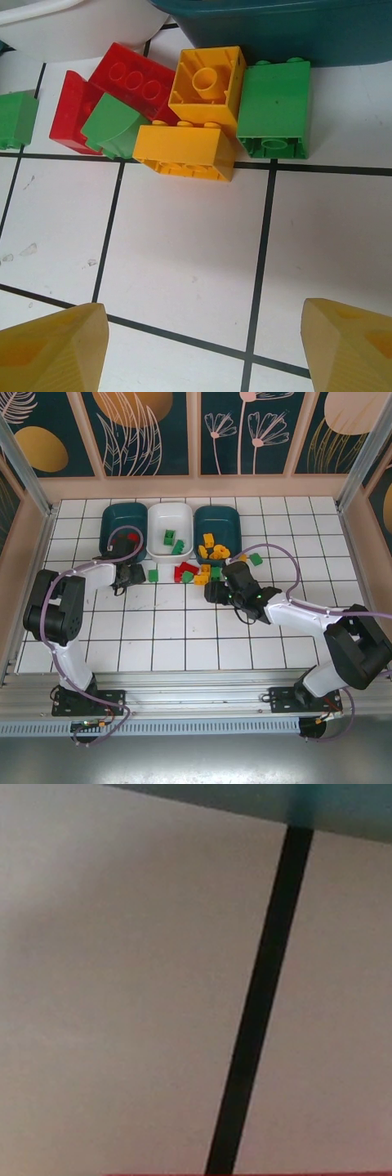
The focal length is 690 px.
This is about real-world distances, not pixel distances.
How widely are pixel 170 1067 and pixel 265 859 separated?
0.032 meters

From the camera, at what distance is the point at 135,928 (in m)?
0.097

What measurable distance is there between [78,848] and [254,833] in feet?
0.080

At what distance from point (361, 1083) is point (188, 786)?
0.152ft

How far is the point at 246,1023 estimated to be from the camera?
0.315 ft

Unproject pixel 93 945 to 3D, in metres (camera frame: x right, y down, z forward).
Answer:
(-0.014, -0.005, 0.097)

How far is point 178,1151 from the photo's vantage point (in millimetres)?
96

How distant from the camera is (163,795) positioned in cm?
9.5

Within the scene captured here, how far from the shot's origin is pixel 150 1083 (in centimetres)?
9.6

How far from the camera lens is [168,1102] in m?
0.096

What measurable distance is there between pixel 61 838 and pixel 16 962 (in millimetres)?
18

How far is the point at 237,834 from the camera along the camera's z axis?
9.7 centimetres

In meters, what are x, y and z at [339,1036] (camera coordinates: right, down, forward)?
(0.020, 0.008, 0.095)

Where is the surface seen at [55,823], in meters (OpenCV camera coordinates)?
(-0.019, -0.021, 0.098)

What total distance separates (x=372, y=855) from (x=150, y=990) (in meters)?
0.037

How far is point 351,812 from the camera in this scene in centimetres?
8.0

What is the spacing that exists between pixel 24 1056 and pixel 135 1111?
0.055ft

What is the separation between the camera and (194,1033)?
0.096 metres
